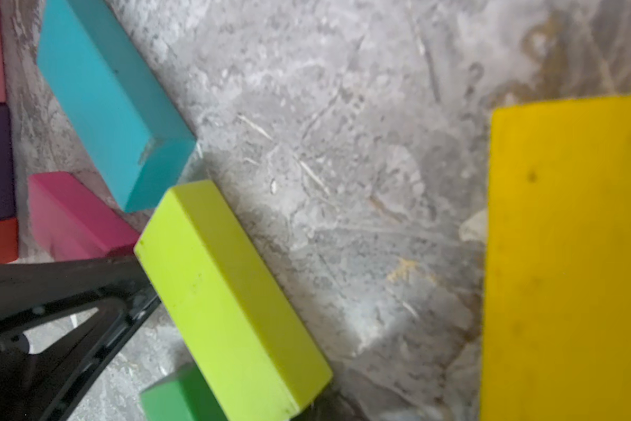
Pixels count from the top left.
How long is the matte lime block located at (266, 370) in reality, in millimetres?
60
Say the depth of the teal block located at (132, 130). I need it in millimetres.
95
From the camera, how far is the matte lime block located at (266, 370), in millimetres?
84
